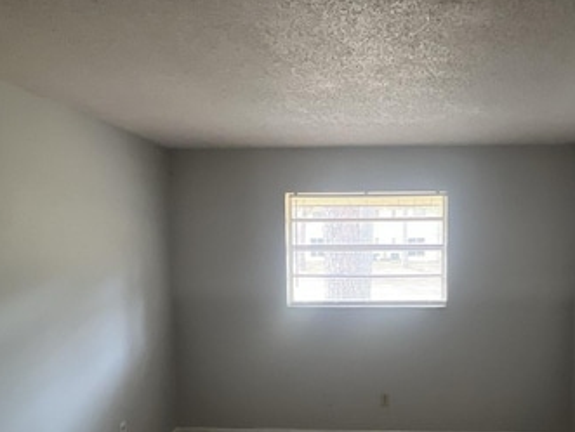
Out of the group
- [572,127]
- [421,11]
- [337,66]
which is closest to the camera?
[421,11]

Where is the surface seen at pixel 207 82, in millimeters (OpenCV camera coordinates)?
(-352, -620, 2680)

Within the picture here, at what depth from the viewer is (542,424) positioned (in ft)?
11.8

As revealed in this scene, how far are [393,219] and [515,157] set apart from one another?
1079 millimetres

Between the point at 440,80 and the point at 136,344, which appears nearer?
the point at 440,80

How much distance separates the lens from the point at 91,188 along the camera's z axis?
344cm

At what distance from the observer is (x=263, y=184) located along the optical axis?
4302mm

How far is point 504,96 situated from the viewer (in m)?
2.63

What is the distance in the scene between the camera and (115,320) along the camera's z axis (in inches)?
141

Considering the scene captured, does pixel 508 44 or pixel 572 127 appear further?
pixel 572 127

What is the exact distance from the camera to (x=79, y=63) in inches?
99.8

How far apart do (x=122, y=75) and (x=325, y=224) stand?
204 centimetres

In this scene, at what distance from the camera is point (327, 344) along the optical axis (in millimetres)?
4070

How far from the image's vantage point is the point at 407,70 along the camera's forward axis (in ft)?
7.69

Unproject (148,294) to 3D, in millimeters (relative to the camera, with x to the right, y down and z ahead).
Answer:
(-1012, 614, 4043)

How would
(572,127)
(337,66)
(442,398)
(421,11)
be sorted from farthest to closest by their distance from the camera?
(442,398) → (572,127) → (337,66) → (421,11)

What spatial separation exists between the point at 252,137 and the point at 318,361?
181cm

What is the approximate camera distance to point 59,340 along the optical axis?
10.00 ft

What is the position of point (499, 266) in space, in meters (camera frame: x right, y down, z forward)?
(1.69, 0.39, 3.80)

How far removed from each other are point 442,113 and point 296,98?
0.88 meters

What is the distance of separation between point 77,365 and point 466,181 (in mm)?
2986

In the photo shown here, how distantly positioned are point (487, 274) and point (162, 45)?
2.81 m

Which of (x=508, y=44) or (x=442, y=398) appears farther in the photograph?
(x=442, y=398)
